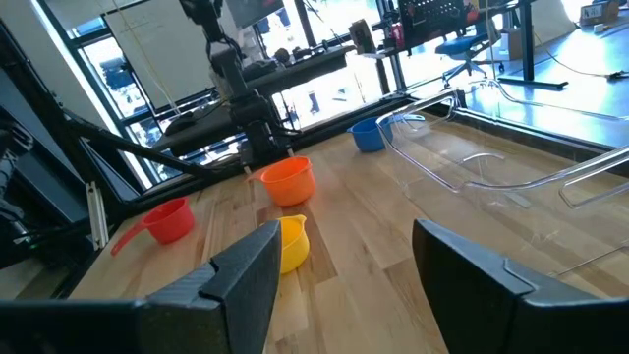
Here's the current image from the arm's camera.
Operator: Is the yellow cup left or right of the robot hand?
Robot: Left
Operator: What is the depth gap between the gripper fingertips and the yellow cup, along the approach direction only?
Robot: 22.1 centimeters
